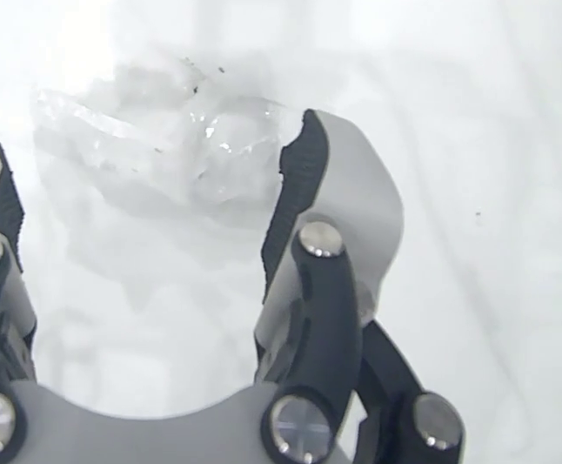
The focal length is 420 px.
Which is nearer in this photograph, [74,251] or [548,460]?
[74,251]

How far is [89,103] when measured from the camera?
120 mm

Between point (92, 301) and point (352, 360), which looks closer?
point (352, 360)

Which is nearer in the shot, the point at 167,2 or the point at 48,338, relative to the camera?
the point at 167,2

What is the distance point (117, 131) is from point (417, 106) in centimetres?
9.4

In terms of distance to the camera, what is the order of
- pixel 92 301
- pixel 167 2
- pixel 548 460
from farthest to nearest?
pixel 548 460, pixel 92 301, pixel 167 2

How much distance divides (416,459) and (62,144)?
0.12 meters

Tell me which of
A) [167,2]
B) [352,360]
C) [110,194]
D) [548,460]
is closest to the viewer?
[352,360]

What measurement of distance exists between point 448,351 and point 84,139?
0.516 ft

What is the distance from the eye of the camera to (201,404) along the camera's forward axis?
0.638 ft

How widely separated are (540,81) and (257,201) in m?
0.09

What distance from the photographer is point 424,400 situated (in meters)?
0.09

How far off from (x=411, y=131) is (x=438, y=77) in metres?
0.02

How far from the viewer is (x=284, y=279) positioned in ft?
0.30

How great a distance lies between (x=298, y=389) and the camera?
72mm

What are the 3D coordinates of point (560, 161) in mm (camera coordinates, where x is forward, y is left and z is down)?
(148, -86, -22)

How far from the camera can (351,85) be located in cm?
12.7

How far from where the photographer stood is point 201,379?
18.7 cm

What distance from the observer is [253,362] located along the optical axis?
18.3 centimetres

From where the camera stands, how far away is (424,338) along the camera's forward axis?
0.594 ft

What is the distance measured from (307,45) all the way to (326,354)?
8.5cm

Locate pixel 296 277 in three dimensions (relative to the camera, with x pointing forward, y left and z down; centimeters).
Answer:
(8.8, -0.2, 0.9)

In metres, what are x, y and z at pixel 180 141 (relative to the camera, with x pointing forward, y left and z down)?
(0.130, 0.033, -0.029)
